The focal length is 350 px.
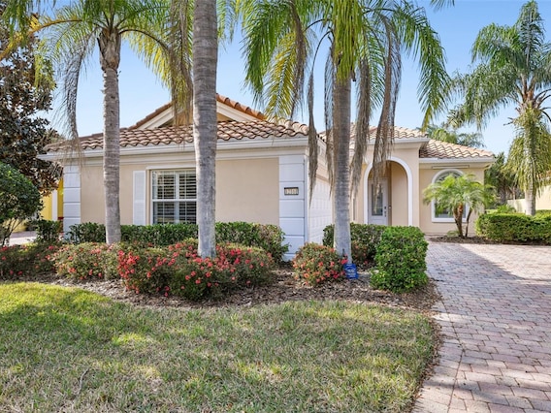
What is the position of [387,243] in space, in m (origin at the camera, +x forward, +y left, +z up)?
(6.75, -2.18, -0.73)

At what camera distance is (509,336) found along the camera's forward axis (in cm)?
458

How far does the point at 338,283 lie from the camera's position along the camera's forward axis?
7.08 meters

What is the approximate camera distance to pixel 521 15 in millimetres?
14253

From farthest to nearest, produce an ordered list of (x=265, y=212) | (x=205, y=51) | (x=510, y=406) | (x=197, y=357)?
(x=265, y=212) → (x=205, y=51) → (x=197, y=357) → (x=510, y=406)

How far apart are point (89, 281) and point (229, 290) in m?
3.44

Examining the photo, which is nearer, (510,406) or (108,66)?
(510,406)

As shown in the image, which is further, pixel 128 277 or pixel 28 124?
pixel 28 124

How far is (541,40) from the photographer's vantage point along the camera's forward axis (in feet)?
46.5

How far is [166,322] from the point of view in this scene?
493 cm

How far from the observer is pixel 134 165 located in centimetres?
1123

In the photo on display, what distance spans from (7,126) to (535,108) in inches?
892

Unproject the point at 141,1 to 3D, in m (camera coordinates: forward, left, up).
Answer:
(8.19, 3.17, 4.83)

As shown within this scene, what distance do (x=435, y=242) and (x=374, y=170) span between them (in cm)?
950

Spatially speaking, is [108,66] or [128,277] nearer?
[128,277]

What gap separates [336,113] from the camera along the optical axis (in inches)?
295

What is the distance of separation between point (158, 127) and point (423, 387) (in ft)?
40.9

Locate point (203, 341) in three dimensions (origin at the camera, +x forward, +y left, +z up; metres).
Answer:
(4.22, 0.88, -1.64)

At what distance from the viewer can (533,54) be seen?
1423 centimetres

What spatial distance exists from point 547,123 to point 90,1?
1699 cm

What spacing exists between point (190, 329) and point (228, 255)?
7.91ft

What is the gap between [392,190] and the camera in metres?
18.1

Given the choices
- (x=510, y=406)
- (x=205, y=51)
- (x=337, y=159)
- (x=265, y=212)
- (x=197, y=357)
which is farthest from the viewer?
(x=265, y=212)
